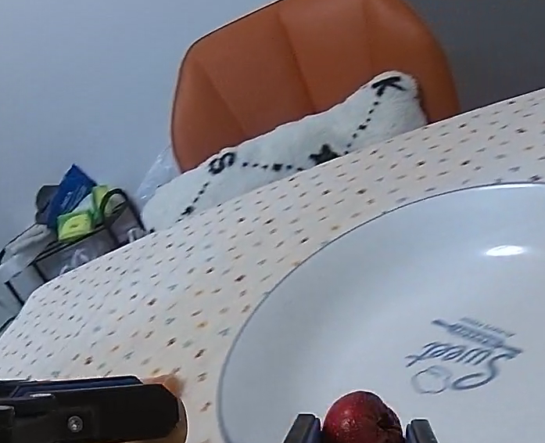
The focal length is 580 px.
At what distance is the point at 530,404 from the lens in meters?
0.21

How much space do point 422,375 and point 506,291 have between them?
6.3cm

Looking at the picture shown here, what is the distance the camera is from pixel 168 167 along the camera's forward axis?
189.6cm

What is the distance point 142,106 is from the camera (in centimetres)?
209.8

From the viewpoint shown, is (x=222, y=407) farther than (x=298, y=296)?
No

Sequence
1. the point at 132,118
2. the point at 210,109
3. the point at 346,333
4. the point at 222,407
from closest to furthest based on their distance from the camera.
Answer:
the point at 222,407 → the point at 346,333 → the point at 210,109 → the point at 132,118

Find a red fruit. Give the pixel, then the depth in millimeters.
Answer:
(364, 434), 121 millimeters

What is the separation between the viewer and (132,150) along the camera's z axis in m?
2.18

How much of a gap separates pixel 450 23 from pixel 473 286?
5.609 ft

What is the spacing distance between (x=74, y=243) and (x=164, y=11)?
91.3 cm

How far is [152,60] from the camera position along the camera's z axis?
2.01 metres

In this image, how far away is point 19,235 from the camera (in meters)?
2.42

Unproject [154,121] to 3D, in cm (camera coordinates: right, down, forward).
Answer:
(-44.1, -37.1, 211.6)

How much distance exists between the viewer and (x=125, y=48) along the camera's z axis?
200.4 centimetres

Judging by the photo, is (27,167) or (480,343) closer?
(480,343)

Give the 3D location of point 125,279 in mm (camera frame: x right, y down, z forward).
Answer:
(-149, 55, 575)

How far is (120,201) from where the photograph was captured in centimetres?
220.2

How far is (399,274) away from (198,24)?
5.882ft
